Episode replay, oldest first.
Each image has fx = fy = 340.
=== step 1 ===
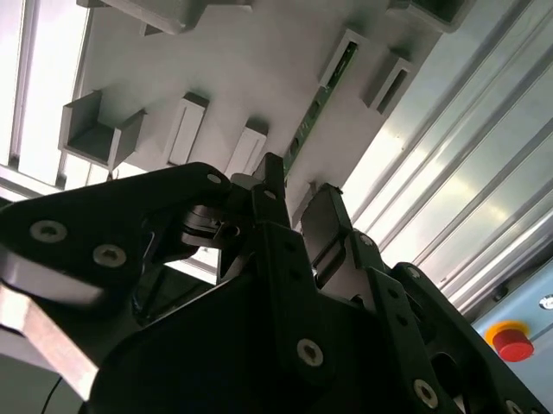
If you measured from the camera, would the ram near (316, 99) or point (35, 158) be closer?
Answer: the ram near (316, 99)
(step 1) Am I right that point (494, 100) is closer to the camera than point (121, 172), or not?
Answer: yes
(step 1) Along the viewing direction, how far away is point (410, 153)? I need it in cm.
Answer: 26.4 centimetres
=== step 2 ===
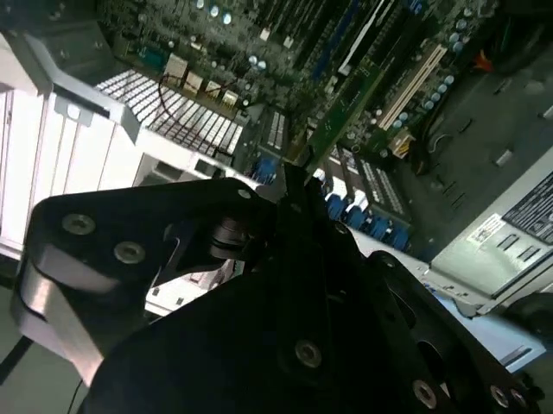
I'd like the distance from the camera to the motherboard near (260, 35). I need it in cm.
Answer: 29.6 centimetres
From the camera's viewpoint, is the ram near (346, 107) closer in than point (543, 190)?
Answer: yes
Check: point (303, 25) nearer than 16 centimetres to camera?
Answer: no
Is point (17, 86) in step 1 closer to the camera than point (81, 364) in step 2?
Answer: no
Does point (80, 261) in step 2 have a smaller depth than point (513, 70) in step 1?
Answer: yes
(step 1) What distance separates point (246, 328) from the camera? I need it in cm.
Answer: 7.3 centimetres
